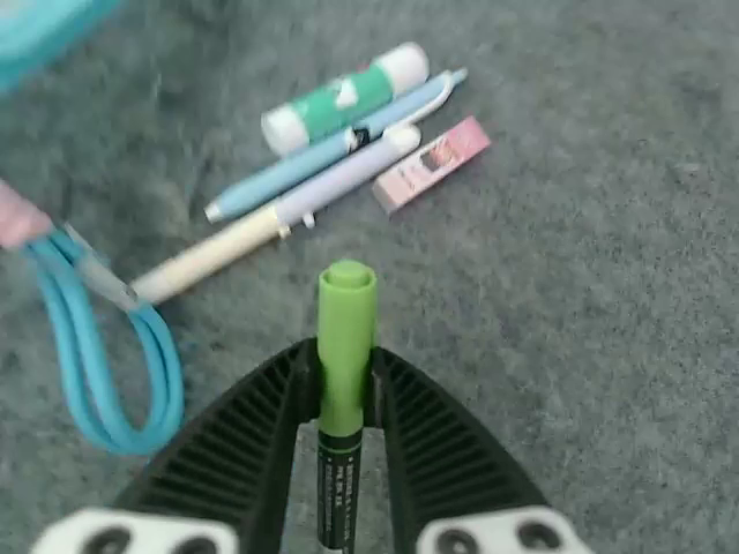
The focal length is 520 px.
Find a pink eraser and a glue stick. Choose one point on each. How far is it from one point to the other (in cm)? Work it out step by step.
Pink eraser: at (431, 164), depth ≈ 23.5 cm
Glue stick: at (344, 95), depth ≈ 22.9 cm
Difference across the image ≈ 4.8 cm
Depth difference = 23.5 - 22.9 = 0.6 cm
Distance = √(difference across the image² + depth difference²) = √(4.8² + 0.6²) = 4.8 cm
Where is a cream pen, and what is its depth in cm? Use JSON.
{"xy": [277, 219], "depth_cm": 21.7}
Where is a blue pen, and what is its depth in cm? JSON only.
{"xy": [335, 144], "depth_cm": 23.0}
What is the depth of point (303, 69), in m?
0.239
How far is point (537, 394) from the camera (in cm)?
24.0
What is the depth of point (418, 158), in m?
0.234
